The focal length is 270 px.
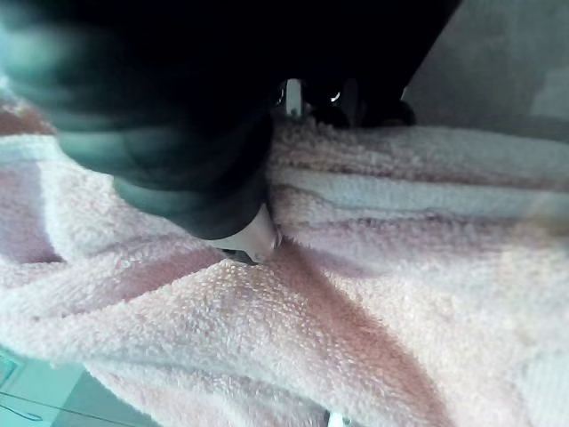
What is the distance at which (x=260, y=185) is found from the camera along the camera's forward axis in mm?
79

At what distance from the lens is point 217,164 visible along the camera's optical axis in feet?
0.21

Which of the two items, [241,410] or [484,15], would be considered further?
[241,410]

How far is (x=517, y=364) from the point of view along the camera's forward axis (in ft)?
0.34

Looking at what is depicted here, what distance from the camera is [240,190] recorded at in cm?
7.6

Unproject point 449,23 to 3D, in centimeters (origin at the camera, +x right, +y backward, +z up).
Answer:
(5.4, -8.4, 6.3)

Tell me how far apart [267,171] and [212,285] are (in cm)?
4.1

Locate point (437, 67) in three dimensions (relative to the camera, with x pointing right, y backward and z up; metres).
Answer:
(0.055, -0.093, 0.054)

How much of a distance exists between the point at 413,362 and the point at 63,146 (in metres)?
0.13

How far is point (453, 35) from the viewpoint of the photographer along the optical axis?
0.09 m

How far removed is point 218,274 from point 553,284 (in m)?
0.12

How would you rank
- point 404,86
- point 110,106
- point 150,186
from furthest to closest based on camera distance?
point 404,86 > point 150,186 > point 110,106

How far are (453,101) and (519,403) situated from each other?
0.392 ft

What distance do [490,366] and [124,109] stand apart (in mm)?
147

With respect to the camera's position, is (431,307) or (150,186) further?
(431,307)

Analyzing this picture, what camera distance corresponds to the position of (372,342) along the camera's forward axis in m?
0.10

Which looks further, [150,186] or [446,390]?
[446,390]

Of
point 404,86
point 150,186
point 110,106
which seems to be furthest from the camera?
point 404,86

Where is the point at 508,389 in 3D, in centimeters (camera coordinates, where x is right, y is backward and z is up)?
(9.2, -10.6, -6.5)

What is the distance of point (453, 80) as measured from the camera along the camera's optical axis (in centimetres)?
9.4

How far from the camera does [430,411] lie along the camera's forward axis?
104mm

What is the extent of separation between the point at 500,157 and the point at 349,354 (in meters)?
0.09

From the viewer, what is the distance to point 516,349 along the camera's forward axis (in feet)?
0.34
